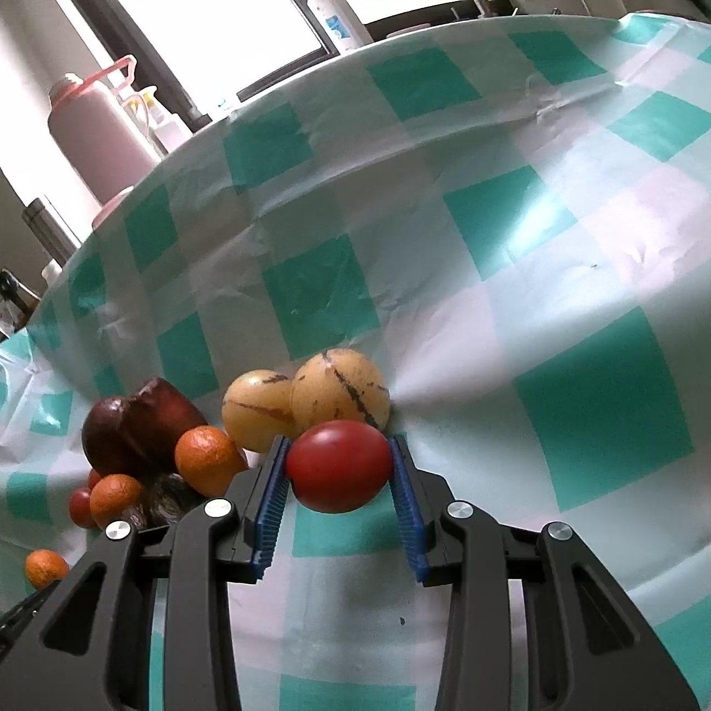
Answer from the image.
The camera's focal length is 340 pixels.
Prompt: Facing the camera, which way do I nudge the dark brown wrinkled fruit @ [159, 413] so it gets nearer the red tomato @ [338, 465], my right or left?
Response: left

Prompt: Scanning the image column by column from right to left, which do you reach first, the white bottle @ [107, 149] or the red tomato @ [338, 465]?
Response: the red tomato

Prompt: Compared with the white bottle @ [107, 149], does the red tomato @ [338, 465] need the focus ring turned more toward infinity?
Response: no

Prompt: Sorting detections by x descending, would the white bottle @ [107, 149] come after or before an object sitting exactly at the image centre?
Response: after

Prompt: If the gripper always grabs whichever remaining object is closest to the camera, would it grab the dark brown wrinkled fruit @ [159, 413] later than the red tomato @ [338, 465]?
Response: yes

